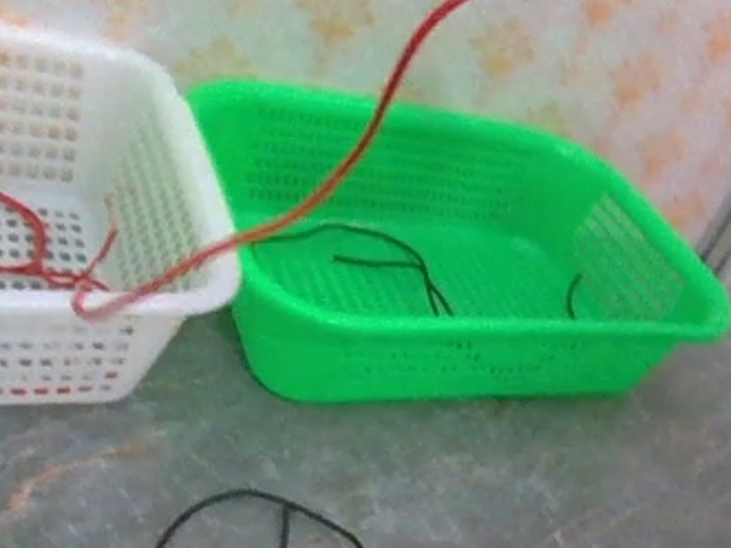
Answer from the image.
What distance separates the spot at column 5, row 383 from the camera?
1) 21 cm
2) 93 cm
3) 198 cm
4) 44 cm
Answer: 4
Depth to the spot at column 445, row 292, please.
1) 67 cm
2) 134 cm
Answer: 1
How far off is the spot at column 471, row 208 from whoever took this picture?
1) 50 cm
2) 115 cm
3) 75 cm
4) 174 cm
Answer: 3
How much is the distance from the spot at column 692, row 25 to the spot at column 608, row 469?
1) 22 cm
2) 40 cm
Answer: 2
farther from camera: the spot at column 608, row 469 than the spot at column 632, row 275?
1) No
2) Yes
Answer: 1
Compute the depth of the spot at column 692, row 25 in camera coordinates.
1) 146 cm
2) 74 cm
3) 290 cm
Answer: 2
